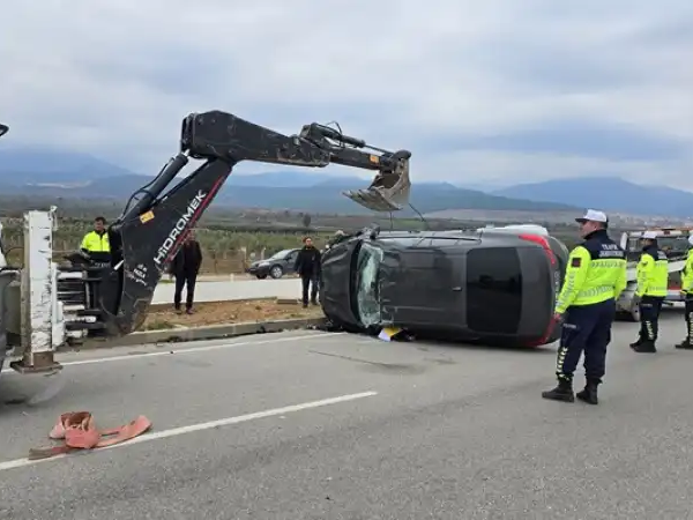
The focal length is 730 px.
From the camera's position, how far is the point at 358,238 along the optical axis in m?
12.0

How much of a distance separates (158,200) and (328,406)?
113 inches

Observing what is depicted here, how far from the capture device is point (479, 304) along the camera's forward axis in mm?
10603

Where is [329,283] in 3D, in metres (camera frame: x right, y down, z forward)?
(-0.28, 0.39, 12.17)

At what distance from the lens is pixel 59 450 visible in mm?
5102

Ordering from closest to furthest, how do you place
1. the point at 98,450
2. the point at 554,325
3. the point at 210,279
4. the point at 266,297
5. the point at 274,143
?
the point at 98,450
the point at 274,143
the point at 554,325
the point at 266,297
the point at 210,279

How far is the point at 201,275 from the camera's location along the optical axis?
28841mm

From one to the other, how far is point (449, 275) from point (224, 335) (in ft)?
12.2

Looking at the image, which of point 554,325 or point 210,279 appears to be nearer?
point 554,325

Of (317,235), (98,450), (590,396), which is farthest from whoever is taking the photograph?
(317,235)

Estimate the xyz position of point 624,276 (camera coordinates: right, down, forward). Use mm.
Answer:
(2806, 169, 7487)

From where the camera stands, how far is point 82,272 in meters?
7.07

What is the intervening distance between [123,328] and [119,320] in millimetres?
98

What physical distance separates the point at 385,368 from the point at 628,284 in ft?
28.1

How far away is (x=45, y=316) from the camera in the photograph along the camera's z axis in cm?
632

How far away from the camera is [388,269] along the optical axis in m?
11.4

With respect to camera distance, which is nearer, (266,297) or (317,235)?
(266,297)

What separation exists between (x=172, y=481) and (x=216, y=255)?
28690 mm

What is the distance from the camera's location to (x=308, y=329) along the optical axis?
1271 centimetres

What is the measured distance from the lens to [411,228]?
13007mm

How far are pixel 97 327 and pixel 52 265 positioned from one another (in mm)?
930

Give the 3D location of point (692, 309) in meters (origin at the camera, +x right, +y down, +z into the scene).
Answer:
(5.39, 0.76, 11.57)
